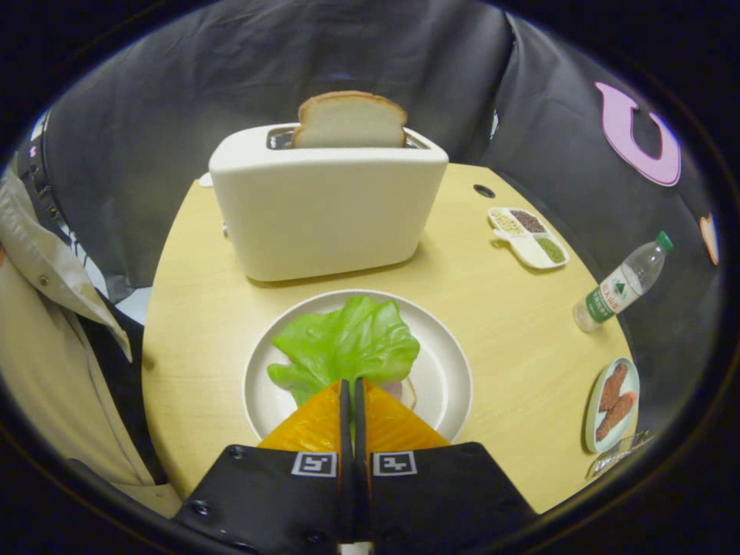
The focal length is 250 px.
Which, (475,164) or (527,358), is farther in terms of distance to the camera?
(475,164)

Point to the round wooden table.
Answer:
[512,324]

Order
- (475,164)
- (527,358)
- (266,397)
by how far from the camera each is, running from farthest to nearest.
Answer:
(475,164) → (527,358) → (266,397)

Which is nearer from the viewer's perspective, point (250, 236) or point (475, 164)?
point (250, 236)

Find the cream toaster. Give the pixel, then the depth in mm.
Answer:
[327,216], 209 mm

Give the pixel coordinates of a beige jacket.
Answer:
(49, 339)

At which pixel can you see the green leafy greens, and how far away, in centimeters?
[350,343], 15.4 centimeters

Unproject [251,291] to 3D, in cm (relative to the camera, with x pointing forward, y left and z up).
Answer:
(26.9, 13.6, -1.8)

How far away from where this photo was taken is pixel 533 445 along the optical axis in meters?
0.180

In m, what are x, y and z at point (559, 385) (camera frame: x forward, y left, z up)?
(0.232, -0.253, -0.157)

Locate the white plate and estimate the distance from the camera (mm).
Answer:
(452, 362), 218 mm

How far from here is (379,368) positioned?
14.2 centimetres

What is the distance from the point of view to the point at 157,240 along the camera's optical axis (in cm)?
65.7

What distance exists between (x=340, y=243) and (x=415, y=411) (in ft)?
0.648

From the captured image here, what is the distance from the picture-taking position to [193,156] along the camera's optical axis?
492mm

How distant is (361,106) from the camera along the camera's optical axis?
5.73 inches

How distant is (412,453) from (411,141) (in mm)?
275

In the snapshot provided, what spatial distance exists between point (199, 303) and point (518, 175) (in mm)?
814

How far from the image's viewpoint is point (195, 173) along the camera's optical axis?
21.31 inches

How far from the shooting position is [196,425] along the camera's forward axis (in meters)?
0.160

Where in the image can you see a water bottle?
(620, 285)

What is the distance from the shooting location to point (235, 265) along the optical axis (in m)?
0.289

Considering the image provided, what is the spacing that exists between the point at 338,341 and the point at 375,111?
0.193 meters
